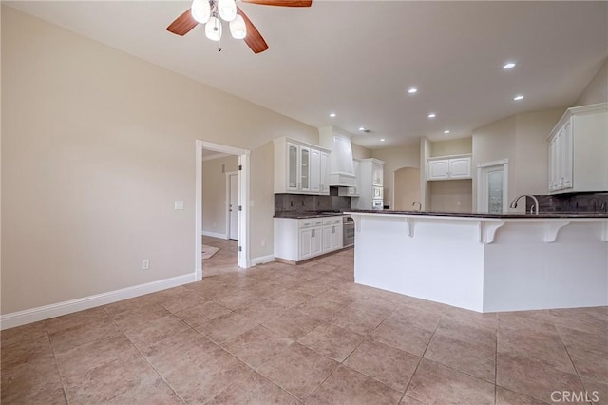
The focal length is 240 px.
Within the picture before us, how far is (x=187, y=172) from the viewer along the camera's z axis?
3.60 meters

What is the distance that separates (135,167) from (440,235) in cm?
391

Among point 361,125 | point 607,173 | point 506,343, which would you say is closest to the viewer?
point 506,343

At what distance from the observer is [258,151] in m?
4.67

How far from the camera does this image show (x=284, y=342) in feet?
6.80

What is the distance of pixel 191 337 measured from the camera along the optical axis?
85.7 inches

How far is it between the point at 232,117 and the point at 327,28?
2238mm

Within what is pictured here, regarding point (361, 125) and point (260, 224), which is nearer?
point (260, 224)

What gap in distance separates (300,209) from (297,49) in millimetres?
3329

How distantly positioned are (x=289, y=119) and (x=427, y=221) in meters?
3.71

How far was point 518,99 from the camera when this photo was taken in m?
4.32

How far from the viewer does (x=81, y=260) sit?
2.70 m

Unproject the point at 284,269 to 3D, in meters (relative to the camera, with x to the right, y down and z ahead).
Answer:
(-0.35, 1.21, 4.33)

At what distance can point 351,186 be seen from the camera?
688 centimetres

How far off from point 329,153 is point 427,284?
3.91m

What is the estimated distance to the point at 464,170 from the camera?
670 centimetres

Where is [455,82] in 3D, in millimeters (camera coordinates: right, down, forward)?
(2373, -1882, 3738)

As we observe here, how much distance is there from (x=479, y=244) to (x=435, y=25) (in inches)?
94.5

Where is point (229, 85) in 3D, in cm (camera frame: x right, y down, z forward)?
(-120, -189, 385)

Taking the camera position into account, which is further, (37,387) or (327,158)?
(327,158)

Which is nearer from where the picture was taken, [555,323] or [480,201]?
[555,323]

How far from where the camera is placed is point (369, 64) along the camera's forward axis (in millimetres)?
3244

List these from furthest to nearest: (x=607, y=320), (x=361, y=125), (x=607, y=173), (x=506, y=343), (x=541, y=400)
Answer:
(x=361, y=125), (x=607, y=173), (x=607, y=320), (x=506, y=343), (x=541, y=400)
